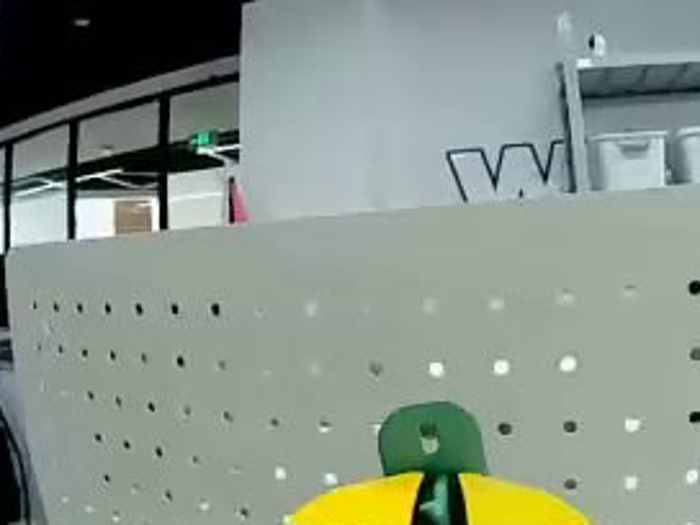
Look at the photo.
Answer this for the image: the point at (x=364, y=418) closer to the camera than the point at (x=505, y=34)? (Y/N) Y
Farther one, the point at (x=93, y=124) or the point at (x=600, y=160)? The farther one is the point at (x=93, y=124).
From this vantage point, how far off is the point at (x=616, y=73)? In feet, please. Depth: 6.5 ft.
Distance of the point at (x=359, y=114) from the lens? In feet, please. Depth: 8.8 ft.
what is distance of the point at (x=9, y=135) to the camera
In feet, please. 14.9 ft.
